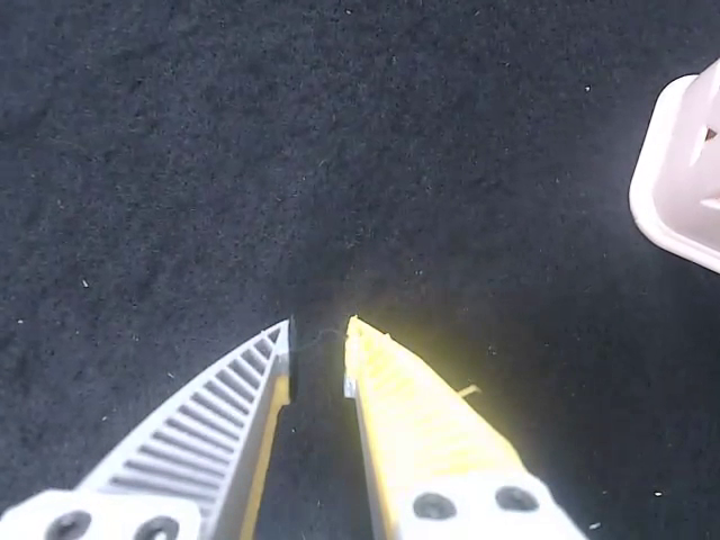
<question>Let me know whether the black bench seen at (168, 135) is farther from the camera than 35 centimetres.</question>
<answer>nope</answer>
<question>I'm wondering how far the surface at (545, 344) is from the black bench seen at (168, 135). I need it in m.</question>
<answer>That's roughly 0.146 metres.</answer>
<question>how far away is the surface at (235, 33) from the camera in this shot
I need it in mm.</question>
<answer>Roughly 186 millimetres.</answer>
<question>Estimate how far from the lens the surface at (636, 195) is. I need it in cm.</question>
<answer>Maybe 17.9 centimetres.</answer>
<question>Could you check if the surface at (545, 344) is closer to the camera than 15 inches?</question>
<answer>yep</answer>
